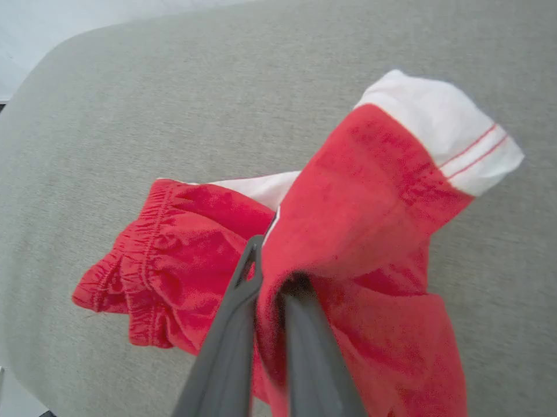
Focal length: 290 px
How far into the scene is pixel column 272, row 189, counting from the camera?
19 centimetres
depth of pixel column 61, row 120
33 centimetres
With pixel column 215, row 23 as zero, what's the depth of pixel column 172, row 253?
-17 centimetres
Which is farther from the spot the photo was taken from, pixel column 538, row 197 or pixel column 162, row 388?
Pixel column 162, row 388
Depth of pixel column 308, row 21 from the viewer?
28 centimetres
